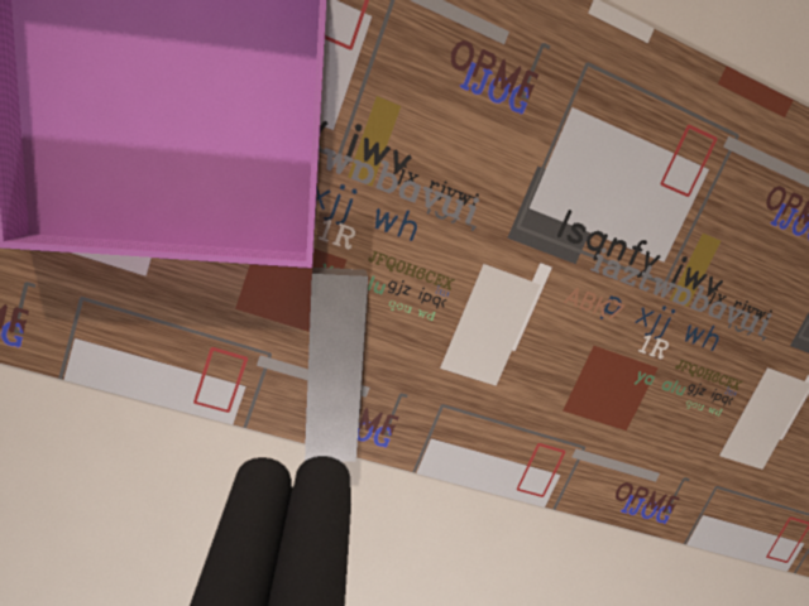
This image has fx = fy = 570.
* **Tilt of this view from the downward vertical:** 18 degrees
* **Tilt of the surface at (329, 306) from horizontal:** 0 degrees
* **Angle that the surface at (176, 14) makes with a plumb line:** 90 degrees
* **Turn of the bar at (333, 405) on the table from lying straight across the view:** 85 degrees
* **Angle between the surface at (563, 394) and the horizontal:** 0 degrees
